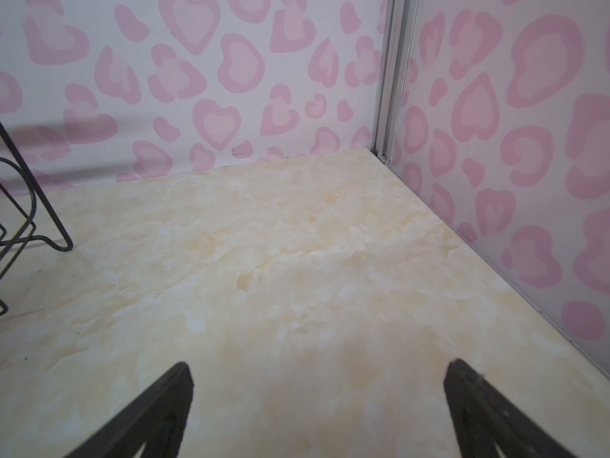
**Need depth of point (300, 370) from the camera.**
18.5 cm

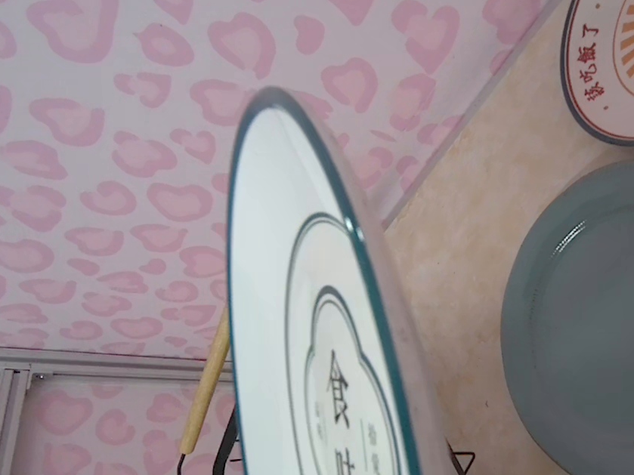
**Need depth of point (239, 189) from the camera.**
19.0 cm

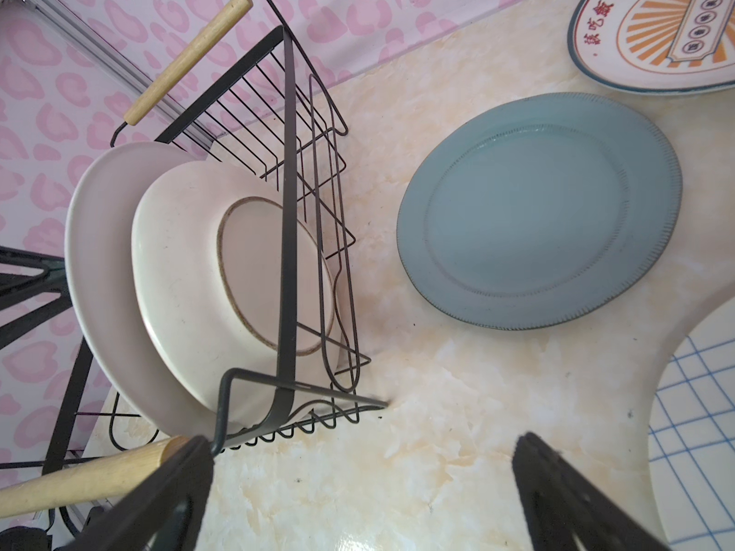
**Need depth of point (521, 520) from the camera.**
21.6 cm

